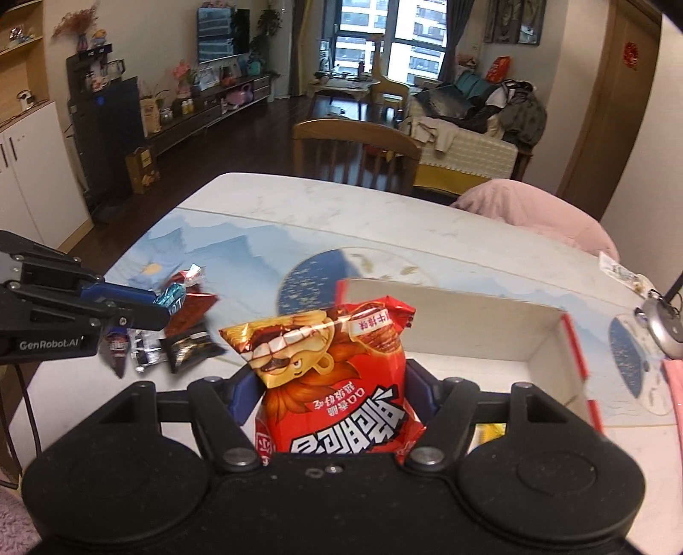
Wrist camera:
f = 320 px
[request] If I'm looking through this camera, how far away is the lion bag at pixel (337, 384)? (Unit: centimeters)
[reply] roughly 12.9 centimeters
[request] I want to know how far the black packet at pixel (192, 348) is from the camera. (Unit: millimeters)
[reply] roughly 339 millimeters
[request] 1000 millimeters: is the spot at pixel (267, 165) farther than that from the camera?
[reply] yep
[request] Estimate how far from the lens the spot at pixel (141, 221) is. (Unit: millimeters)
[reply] roughly 1771 millimeters
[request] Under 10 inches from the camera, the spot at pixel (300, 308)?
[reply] nope
